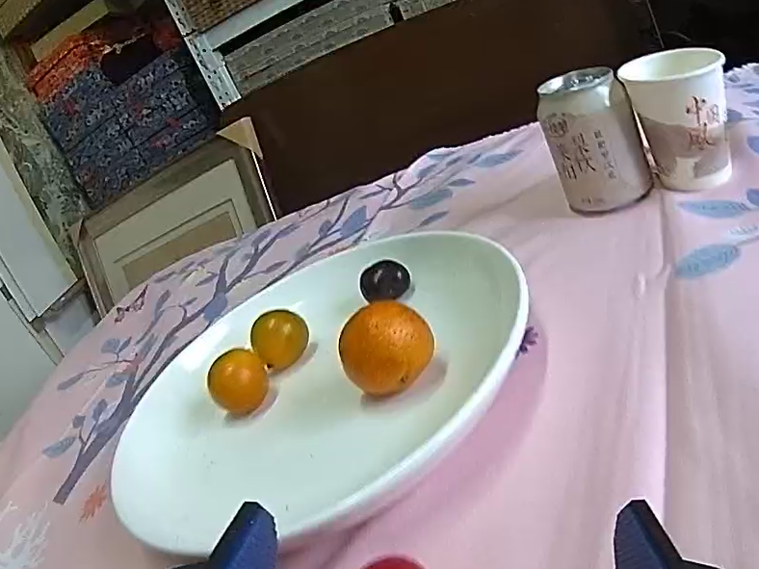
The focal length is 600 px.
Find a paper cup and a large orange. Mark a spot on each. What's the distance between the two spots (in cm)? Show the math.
Paper cup: pixel (676, 90), depth ≈ 31.4 cm
Large orange: pixel (387, 342), depth ≈ 28.5 cm
Gap across the image ≈ 22.8 cm
Depth gap = 31.4 - 28.5 = 2.9 cm
Distance = sqrt(gap across the image^2 + depth gap^2) = sqrt(22.8^2 + 2.9^2) = 23.0 cm
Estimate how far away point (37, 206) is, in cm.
132.3
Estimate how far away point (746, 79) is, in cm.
47.1
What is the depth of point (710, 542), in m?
0.17
